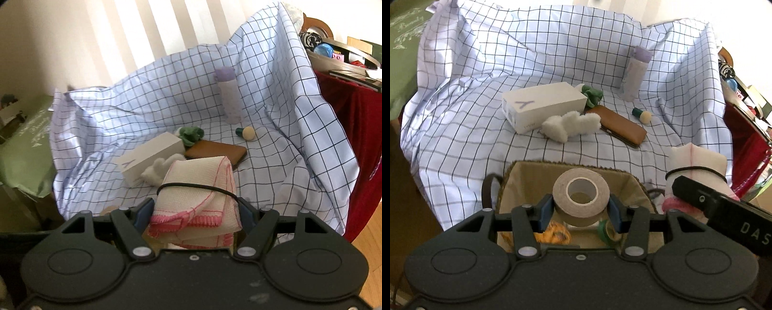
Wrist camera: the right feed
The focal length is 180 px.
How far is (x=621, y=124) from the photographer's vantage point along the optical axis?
0.424 m

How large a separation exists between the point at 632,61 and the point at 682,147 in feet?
1.395

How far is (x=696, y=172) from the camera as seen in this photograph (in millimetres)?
136

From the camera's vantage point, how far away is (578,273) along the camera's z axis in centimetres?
4.9

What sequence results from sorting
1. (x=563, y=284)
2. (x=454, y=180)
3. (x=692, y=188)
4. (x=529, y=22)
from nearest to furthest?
(x=563, y=284) → (x=692, y=188) → (x=454, y=180) → (x=529, y=22)

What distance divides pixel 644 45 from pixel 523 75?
0.418 metres

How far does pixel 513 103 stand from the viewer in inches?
13.21

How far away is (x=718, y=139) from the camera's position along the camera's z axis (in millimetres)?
347

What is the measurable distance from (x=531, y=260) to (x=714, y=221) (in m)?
0.102

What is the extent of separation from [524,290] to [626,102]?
22.79 inches

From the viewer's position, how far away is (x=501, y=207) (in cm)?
21.0

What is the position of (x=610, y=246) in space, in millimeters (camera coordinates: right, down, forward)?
(51, 158, 282)

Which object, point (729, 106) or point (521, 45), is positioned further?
point (521, 45)

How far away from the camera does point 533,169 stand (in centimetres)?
30.0

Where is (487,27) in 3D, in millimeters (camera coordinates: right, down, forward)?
(-287, -392, 399)

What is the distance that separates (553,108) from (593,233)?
0.260m

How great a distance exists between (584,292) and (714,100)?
49.7 cm

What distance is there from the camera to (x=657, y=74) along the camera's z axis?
1.833 ft

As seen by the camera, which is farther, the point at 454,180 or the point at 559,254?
the point at 454,180

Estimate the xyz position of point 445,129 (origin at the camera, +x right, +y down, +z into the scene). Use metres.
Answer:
(-0.300, -0.056, 0.315)

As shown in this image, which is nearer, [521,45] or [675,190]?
[675,190]

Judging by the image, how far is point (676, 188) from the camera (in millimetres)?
131

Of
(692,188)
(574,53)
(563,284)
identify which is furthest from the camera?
(574,53)
